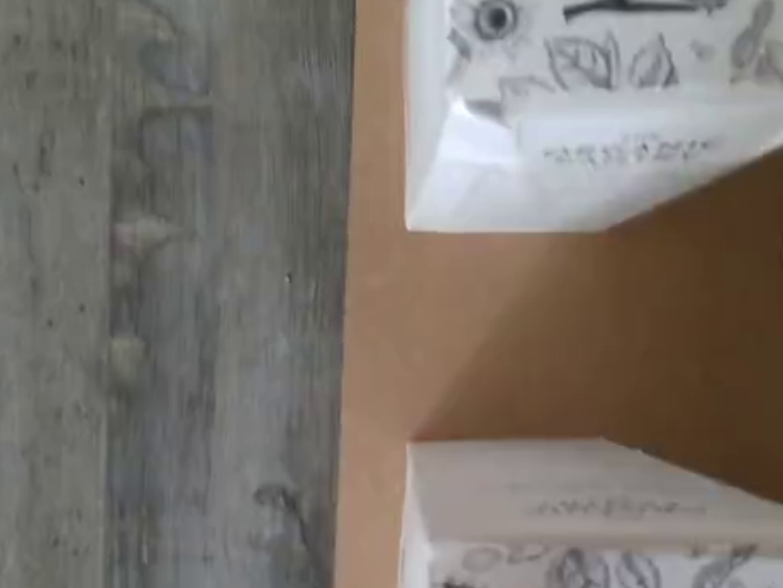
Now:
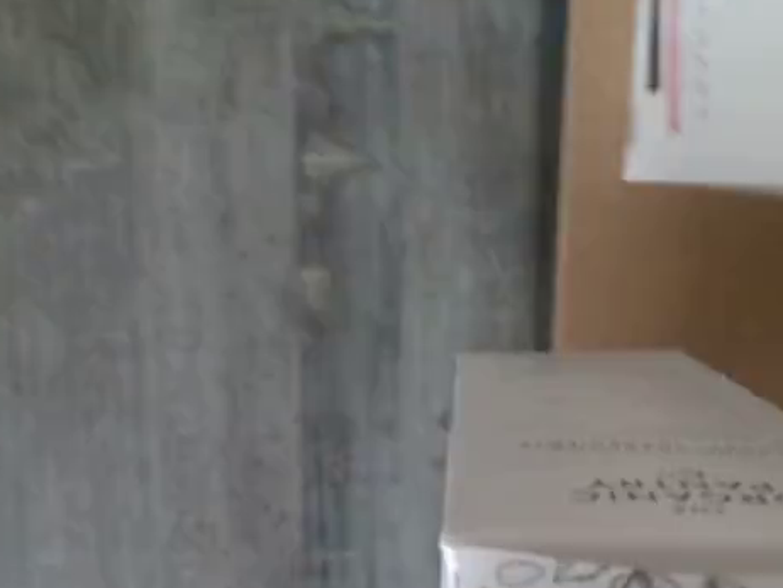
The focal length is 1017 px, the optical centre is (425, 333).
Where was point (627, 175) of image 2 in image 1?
[408, 223]
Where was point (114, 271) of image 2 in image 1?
out of view
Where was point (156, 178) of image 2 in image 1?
out of view
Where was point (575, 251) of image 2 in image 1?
[360, 297]
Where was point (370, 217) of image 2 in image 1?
[184, 286]
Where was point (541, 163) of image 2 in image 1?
hidden
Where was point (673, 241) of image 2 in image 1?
[457, 287]
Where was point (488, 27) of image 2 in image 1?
[303, 106]
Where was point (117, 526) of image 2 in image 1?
out of view
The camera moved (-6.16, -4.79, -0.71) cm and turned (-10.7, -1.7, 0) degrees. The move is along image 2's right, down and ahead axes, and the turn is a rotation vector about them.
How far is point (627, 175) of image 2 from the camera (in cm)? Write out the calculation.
Match in image 1: (408, 223)
Lens distortion: small
Corrected for the turn = (408, 223) rotated by (10.7, 1.7, 0) degrees = (438, 25)
Shift in x = 438 - 627 = -189 px
Pixels from centre = 438 - 425 = 13 px
Depth = (focal length × move right - pixels from centre × move ahead) / shift = (1017 × (-6.16) - 13 × (-0.71)) / (-189) = (-6264.72 - (-9.23)) / (-189) = -6255.49 / (-189) = 33.1 cm
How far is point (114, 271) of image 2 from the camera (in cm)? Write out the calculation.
Match in image 1: out of view, so can't triangulate
Depth ≈ 40.0 cm
